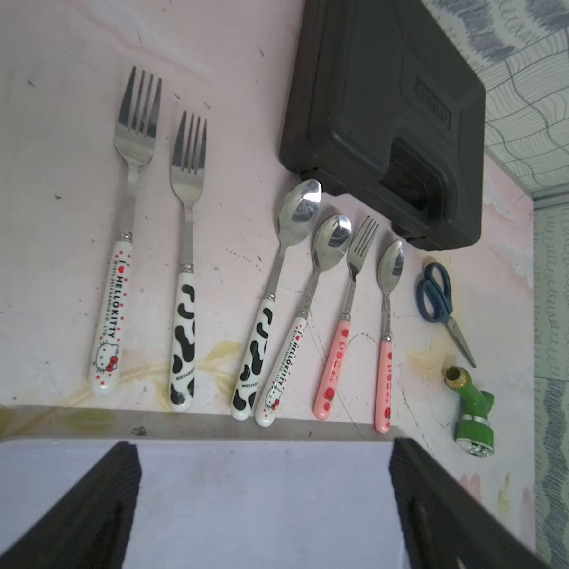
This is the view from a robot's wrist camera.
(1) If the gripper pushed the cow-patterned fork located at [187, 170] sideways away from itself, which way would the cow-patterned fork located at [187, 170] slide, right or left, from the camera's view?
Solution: left
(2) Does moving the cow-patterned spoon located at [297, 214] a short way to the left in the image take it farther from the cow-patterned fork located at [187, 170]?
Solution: no
